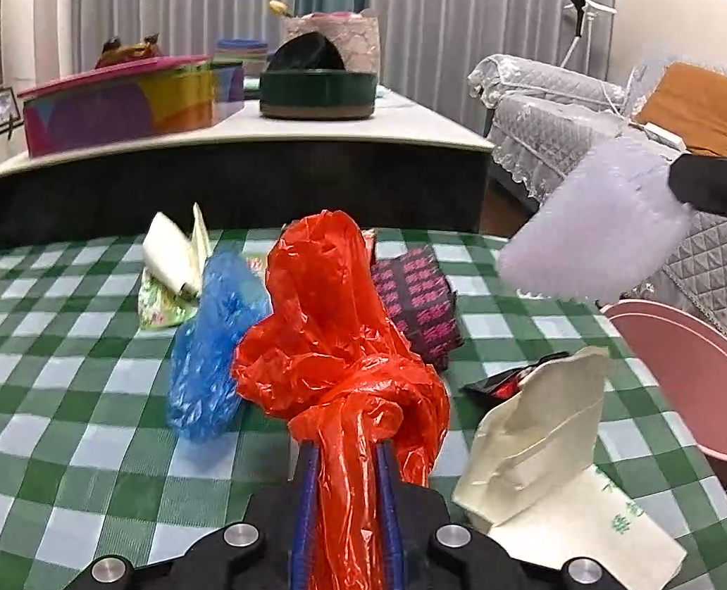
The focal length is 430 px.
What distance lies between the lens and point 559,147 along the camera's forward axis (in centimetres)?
114.5

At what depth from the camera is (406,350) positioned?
153mm

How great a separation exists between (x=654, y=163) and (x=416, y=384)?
118mm

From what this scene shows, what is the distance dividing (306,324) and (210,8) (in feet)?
7.420

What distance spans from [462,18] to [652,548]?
7.707ft

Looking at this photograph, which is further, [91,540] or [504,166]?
[504,166]

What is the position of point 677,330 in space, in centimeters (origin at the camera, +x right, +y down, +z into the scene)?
(38.5, 3.1, 43.0)

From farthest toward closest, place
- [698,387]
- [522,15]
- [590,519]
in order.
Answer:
[522,15]
[698,387]
[590,519]

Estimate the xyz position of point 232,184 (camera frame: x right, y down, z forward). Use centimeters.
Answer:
(-12.7, -11.1, 40.4)

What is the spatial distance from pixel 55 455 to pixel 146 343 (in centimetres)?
10.4

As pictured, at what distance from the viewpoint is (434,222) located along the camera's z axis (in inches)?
17.61

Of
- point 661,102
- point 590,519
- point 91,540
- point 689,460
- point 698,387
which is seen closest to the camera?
point 91,540

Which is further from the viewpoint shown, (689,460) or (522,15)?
(522,15)

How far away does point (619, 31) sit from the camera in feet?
5.789

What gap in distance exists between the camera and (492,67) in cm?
159.2

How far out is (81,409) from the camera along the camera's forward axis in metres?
0.209

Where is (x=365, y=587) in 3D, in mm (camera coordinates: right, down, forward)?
(1, 68, 85)

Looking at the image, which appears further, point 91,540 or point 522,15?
point 522,15

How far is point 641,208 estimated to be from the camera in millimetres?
122

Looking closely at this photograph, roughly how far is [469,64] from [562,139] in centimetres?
115.4

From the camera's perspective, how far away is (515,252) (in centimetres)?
15.5

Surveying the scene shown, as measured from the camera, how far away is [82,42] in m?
1.635

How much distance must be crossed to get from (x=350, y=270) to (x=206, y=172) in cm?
30.9
